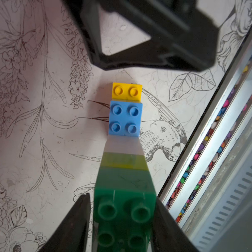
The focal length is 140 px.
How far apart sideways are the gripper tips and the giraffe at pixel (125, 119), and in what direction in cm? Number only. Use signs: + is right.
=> 0.6
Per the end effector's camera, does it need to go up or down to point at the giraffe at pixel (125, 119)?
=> up
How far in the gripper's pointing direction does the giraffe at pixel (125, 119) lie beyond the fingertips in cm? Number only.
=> 6.4
